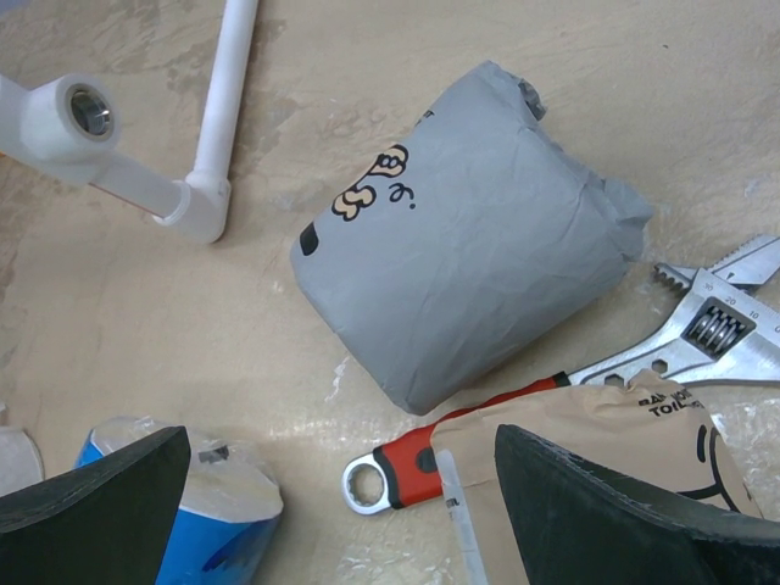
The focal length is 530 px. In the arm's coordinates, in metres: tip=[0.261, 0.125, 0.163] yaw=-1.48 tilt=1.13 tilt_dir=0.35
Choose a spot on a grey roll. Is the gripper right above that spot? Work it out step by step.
Grey roll: pixel (455, 233)
Spot straight below the gripper: (426, 444)
Gap right in the image ≈ 0.023 m
Gap up in the image ≈ 0.078 m
Image right, in the arm's axes = (cos(yaw), sin(yaw)) = (cos(-1.48), sin(-1.48)) = (0.091, -0.996)
Image up, in the arm's axes = (-sin(yaw), cos(yaw)) = (0.996, 0.091)
Move = gap right × image right + gap up × image up = 0.023 × (0.091, -0.996) + 0.078 × (0.996, 0.091) = (0.080, -0.016) m
Target = tip + move = (0.261, 0.125) + (0.080, -0.016) = (0.341, 0.109) m
Distance to move = √(0.080² + (-0.016)²) = 0.082 m
Lined up (within 0.02 m)? 0.082 ≥ 0.02, so no
